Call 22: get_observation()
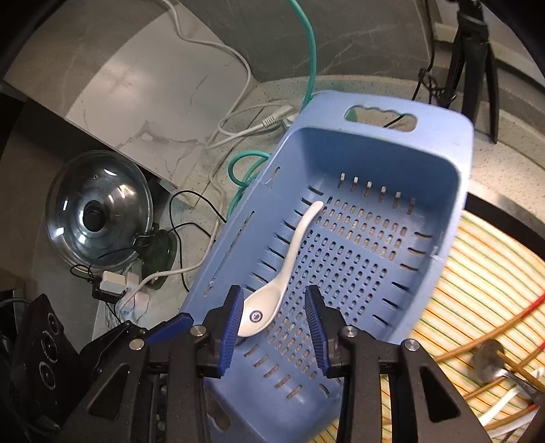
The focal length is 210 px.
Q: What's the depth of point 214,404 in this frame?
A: 5.7 inches
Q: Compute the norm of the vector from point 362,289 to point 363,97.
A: 7.8 inches
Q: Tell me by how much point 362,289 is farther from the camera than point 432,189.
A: 1.6 inches
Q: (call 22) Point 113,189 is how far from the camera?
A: 15.0 inches
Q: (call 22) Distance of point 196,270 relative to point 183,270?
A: 1.8 inches
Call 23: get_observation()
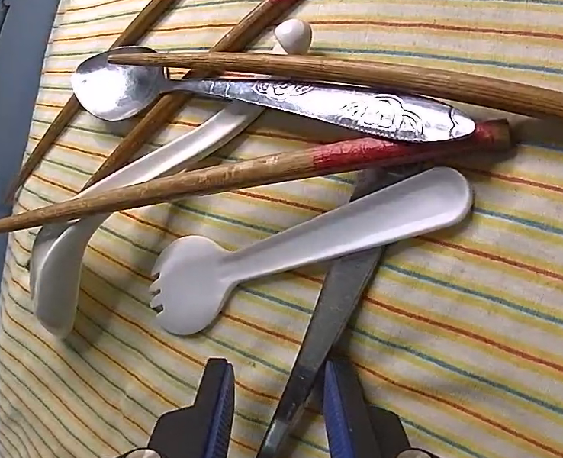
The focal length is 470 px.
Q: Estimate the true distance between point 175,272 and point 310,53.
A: 3.2 inches
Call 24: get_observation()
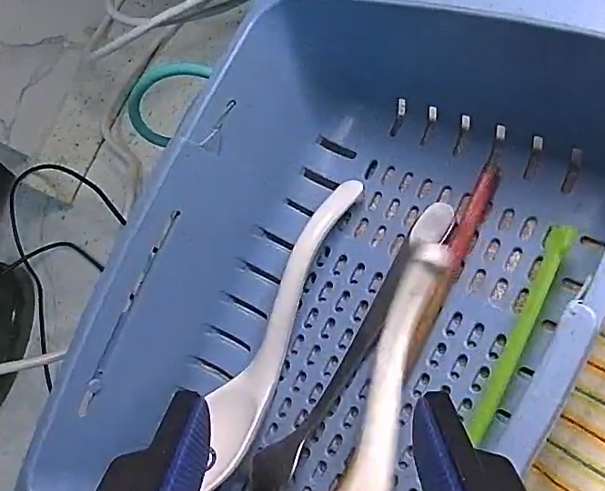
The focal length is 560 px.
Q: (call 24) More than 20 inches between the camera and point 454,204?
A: no
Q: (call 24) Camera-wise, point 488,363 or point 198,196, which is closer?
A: point 488,363
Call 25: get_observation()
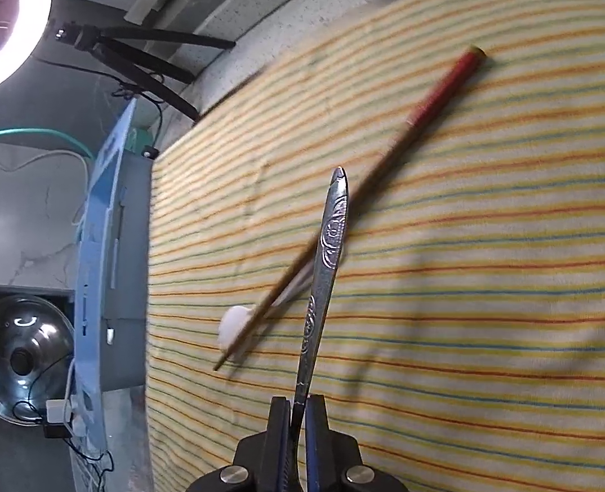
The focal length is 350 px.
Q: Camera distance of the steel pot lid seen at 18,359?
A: 21.3 inches
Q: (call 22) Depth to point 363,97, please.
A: 6.7 inches
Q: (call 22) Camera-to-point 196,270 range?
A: 13.2 inches
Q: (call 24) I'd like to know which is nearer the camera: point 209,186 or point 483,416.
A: point 483,416
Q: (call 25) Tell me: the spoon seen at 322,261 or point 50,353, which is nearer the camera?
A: the spoon seen at 322,261
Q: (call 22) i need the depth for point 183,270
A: 11.4 inches
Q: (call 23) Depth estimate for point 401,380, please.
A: 4.2 inches
